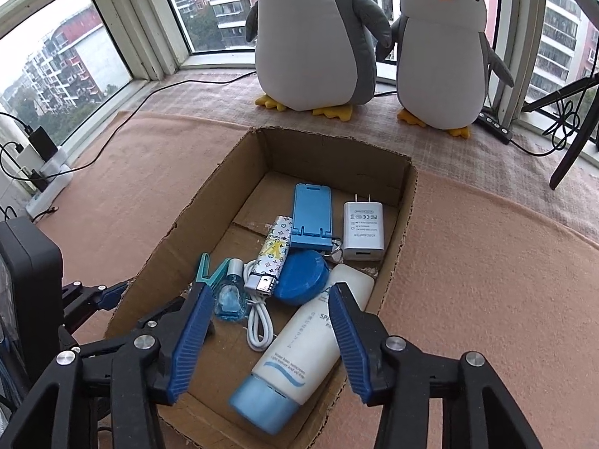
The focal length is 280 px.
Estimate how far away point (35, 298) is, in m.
0.088
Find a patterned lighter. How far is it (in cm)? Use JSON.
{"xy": [261, 281], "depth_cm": 21.7}
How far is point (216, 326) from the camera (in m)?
0.228
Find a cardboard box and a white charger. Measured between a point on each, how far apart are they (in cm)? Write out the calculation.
Cardboard box: pixel (231, 213), depth: about 28.8 cm
White charger: pixel (362, 219), depth: about 22.8 cm
Gap in the image plane: about 11.8 cm
Depth gap = 28.8 - 22.8 = 6.0 cm
Straight-line distance = sqrt(gap in the image plane^2 + depth gap^2) = sqrt(11.8^2 + 6.0^2) = 13.2 cm
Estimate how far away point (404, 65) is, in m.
0.277
